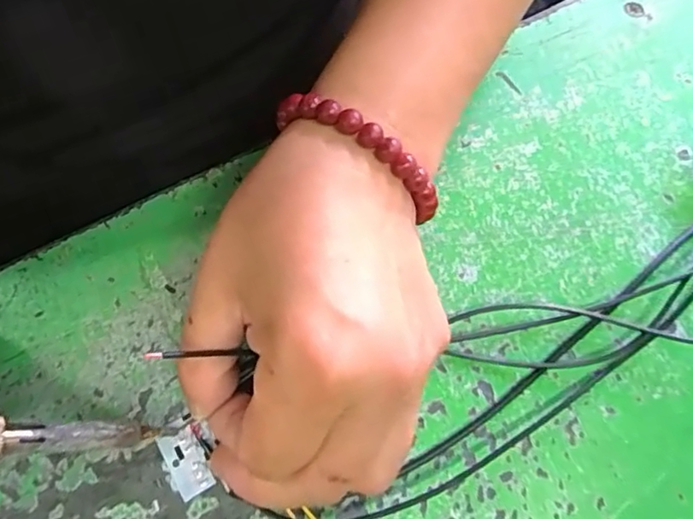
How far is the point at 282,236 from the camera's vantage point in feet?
0.55

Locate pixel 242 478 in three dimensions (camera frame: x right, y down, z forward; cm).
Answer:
(-3.4, 6.8, 19.1)

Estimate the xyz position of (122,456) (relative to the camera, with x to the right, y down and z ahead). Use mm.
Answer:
(-79, 68, 207)

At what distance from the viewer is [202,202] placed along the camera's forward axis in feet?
0.77

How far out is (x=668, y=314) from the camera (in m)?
0.24

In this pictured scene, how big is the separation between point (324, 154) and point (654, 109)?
0.566 feet

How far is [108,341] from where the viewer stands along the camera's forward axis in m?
0.21

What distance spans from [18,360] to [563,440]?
198 millimetres

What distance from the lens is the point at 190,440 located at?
0.688 feet

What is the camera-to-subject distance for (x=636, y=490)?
0.22m

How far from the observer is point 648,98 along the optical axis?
27.1 centimetres

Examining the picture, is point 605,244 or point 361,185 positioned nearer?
point 361,185

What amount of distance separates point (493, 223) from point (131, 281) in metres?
0.15

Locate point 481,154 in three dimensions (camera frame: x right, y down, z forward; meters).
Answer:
(0.057, -0.047, 0.254)

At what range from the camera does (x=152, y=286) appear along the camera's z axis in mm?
222

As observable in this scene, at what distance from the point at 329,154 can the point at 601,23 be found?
0.598 ft

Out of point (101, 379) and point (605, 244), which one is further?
point (605, 244)

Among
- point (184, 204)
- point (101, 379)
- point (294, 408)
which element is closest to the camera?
point (294, 408)

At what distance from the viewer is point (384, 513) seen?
0.21 meters

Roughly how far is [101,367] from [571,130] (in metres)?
0.22

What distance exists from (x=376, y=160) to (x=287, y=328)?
0.203ft

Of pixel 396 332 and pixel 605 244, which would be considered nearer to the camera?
pixel 396 332

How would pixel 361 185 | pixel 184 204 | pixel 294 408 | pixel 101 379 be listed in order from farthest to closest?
pixel 184 204, pixel 101 379, pixel 361 185, pixel 294 408
